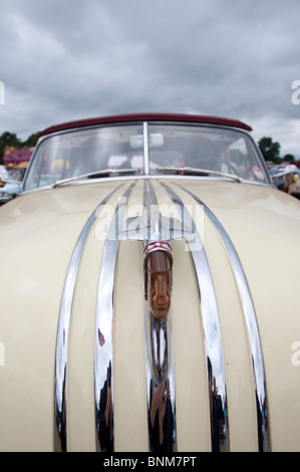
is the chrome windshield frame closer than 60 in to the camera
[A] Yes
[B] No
B
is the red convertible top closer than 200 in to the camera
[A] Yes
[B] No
A
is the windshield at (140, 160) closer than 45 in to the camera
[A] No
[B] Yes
A
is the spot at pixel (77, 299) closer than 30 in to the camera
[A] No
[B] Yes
A
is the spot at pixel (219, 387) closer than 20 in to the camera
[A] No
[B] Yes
A
